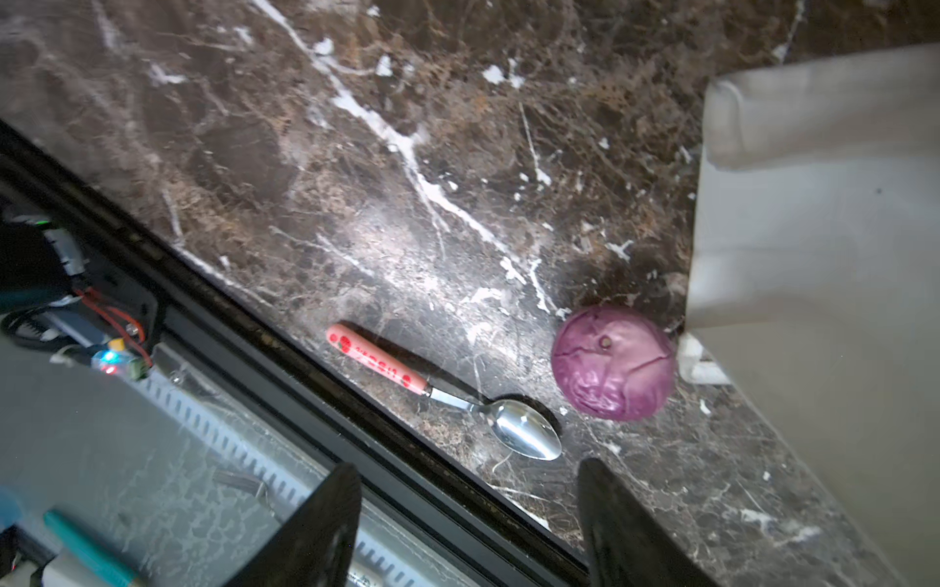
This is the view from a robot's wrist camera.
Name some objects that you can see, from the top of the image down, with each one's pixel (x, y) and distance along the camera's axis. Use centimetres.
1. purple cabbage: [614, 363], 15.5 cm
2. white plastic object: [693, 369], 18.8 cm
3. spoon with pink handle: [520, 427], 21.3 cm

